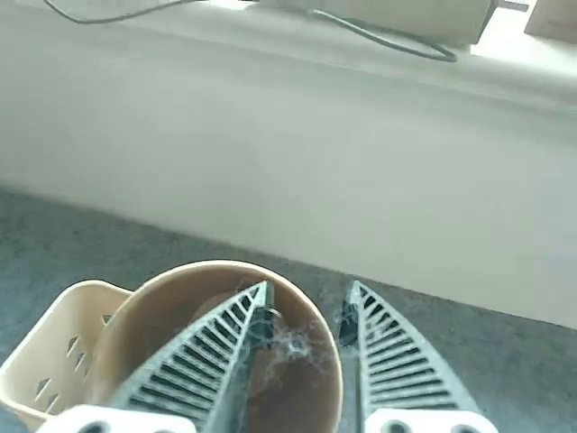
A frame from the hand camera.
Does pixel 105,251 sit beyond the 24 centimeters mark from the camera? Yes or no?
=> Yes
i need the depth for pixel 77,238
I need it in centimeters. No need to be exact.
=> Around 48 centimeters
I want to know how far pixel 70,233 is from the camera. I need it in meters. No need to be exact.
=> Around 0.48 meters
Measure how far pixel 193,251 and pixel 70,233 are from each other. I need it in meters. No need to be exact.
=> Around 0.15 meters
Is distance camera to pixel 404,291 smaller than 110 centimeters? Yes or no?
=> Yes
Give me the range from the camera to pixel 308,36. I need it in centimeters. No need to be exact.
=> Around 30 centimeters
